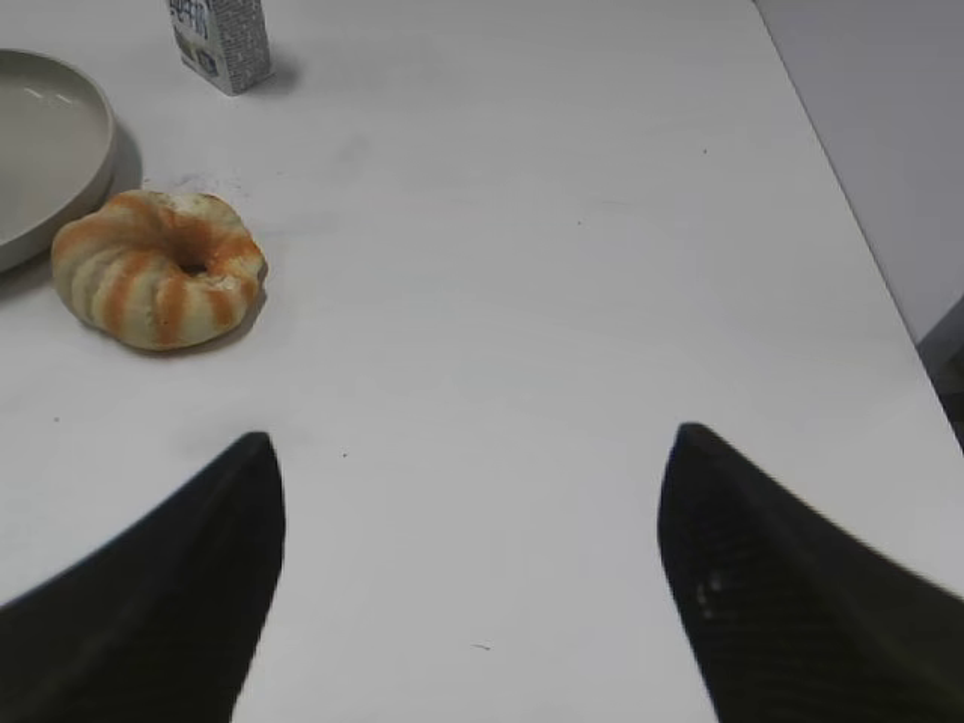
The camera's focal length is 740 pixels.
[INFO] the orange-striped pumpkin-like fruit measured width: 109 millimetres.
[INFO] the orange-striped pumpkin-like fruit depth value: 400 millimetres.
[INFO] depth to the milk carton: 523 millimetres.
